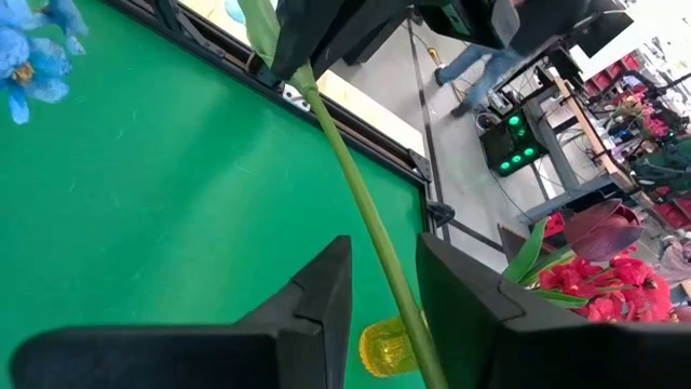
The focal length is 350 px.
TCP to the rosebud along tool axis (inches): 4.2
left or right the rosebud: right
